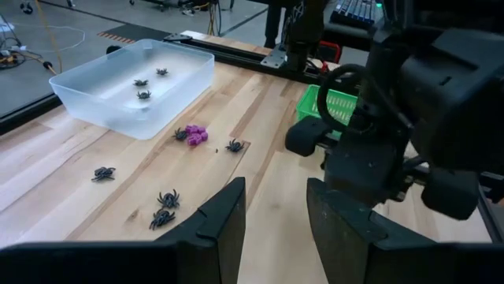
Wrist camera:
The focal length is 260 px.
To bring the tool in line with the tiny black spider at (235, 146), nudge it left.
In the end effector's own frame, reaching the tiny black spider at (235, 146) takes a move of 43 mm left, 93 mm down and 302 mm forward.
